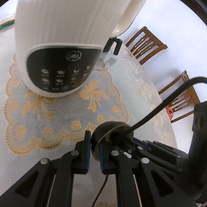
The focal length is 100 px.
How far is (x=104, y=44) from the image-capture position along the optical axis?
123mm

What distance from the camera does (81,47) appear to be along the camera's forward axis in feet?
0.309

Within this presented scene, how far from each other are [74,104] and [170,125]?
41.6 cm

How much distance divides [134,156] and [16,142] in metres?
0.193

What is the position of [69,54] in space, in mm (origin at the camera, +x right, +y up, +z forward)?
(-37, 56, 95)

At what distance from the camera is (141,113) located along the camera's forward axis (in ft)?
0.964

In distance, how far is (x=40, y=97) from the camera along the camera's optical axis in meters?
0.173

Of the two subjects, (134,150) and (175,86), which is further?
(175,86)

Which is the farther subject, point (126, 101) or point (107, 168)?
point (126, 101)

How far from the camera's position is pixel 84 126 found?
0.192 m

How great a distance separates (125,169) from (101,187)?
154 mm

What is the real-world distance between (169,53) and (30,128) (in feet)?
4.031

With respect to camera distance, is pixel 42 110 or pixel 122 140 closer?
pixel 122 140

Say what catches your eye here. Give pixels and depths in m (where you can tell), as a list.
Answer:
- small dark bowl (107, 128): 0.105 m
- large cream appliance (66, 47): 0.086 m
- lace doily (59, 114)

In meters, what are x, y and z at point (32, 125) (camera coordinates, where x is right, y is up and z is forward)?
(-0.131, -0.040, 0.143)

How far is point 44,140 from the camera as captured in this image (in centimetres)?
14.3

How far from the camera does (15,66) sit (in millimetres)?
165

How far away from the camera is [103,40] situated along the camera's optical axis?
11.4cm
